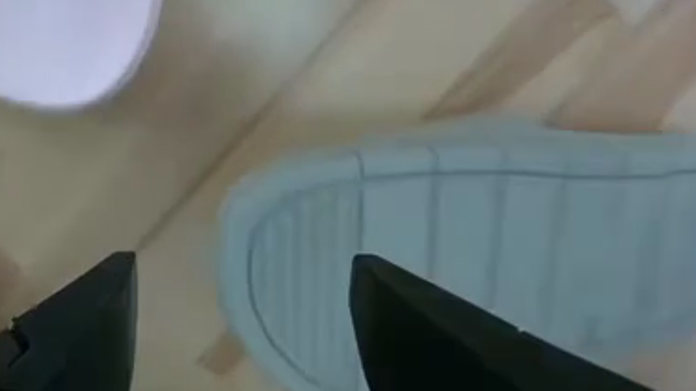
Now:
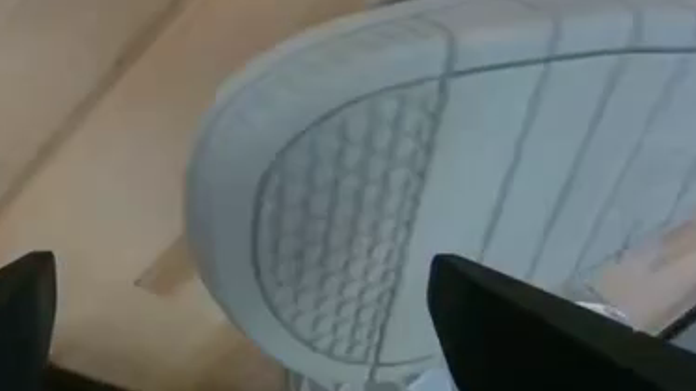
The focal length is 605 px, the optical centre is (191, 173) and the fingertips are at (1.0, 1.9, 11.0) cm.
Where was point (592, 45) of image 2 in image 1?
[468, 166]
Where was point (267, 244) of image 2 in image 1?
[257, 284]
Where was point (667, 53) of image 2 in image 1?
[544, 177]
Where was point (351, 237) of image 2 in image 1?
[315, 286]
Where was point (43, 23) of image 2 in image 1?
[145, 162]
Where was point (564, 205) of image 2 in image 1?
[492, 287]
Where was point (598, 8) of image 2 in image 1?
[472, 146]
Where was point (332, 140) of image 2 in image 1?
[292, 219]
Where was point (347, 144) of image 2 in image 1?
[302, 222]
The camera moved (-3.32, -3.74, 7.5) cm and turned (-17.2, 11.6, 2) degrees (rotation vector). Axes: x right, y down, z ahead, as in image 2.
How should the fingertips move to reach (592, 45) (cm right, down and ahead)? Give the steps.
Match in image 1: (468, 166)
Lens distortion: small
Without the rotation = (468, 166) rotated by (17.2, -11.6, -2) degrees = (336, -23)
Shift in x = 336 − 592 = -256 px
Pixels from centre = 336 − 191 = 145 px
Depth = (focal length × move right − pixels from centre × move ahead) / shift = (605 × (-3.32) − 145 × 7.5) / (-256) = (-2008.6 − 1087.5) / (-256) = -3096.1 / (-256) = 12.1 cm
Right of the camera = (x − centre x) × depth / focal length = (592 − 191) × 12.1 / 605 = 8.0 cm
Down from the camera = (y − centre y) × depth / focal length = (45 − 173) × 12.1 / 605 = -2.6 cm
Offset = (right, down, depth) − fingertips = (8.0, -2.6, 12.1) − (1.0, 1.9, 11.0) = (7.0, -4.5, 1.1) cm
Would the fingertips close on that exact spot? no
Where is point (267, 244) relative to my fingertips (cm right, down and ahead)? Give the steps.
Match in image 1: (257, 284)
Lens distortion: small
Without the rotation = (257, 284) rotated by (17.2, -11.6, -2) degrees = (134, 100)
Shift in y = 100 − 244 = -144 px
Pixels from centre = 100 − 173 = -73 px
Depth = (focal length × move down − pixels from centre × move ahead) / shift = (605 × (-3.74) − (-73) × 7.5) / (-144) = (-2262.7 − (-547.5)) / (-144) = -1715.2 / (-144) = 11.9 cm
Right of the camera = (x − centre x) × depth / focal length = (267 − 191) × 11.9 / 605 = 1.5 cm
Down from the camera = (y − centre y) × depth / focal length = (244 − 173) × 11.9 / 605 = 1.4 cm
Offset = (right, down, depth) − fingertips = (1.5, 1.4, 11.9) − (1.0, 1.9, 11.0) = (0.5, -0.5, 0.9) cm
Would the fingertips close on that exact spot? maybe
